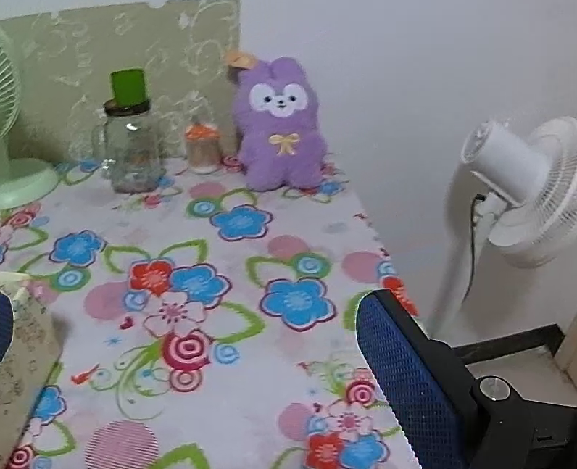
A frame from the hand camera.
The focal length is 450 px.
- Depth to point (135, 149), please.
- 24.8 in.
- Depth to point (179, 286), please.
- 19.2 in.
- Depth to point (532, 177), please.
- 27.9 in.
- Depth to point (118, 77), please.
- 22.8 in.
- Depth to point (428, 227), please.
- 38.2 in.
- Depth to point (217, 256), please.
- 21.2 in.
